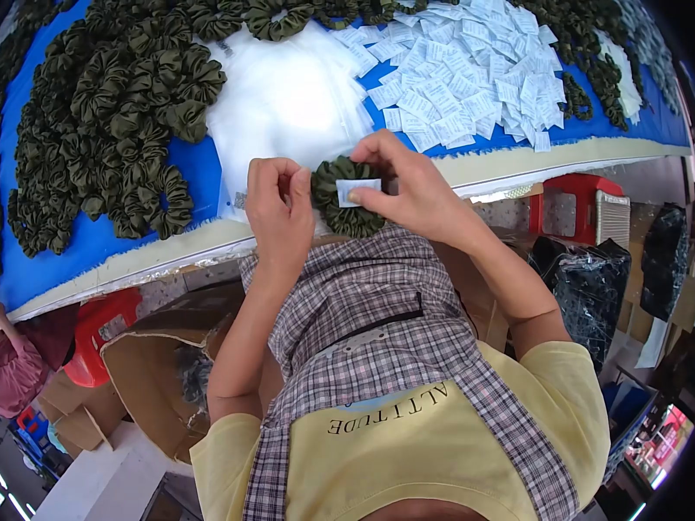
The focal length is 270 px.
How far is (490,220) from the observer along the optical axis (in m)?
1.09

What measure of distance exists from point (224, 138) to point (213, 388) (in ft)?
1.10

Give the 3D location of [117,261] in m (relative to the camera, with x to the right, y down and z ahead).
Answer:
(-0.381, 0.005, 0.322)

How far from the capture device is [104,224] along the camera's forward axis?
286mm

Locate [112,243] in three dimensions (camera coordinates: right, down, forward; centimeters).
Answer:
(-37.4, -2.5, 30.2)

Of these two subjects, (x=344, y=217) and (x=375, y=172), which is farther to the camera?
(x=344, y=217)

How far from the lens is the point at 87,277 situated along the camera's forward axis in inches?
12.68

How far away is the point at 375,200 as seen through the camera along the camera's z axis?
0.865ft

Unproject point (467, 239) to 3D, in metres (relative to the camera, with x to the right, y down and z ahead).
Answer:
(0.120, -0.020, 0.246)

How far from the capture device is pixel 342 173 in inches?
10.74

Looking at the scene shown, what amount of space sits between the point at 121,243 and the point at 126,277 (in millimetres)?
60

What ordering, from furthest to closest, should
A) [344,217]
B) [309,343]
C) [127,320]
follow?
[127,320], [309,343], [344,217]

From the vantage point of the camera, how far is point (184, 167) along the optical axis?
0.30m

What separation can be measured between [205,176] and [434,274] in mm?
414

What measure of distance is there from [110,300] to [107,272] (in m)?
0.75

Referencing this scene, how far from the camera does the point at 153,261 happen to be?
322 mm

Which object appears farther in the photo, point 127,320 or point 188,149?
point 127,320

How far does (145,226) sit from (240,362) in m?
0.25

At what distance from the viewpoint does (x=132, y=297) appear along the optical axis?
0.92 metres

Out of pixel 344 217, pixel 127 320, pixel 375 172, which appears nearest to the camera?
pixel 375 172

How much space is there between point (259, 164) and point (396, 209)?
144 mm

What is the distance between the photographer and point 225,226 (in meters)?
0.35

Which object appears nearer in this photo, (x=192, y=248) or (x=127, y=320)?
(x=192, y=248)
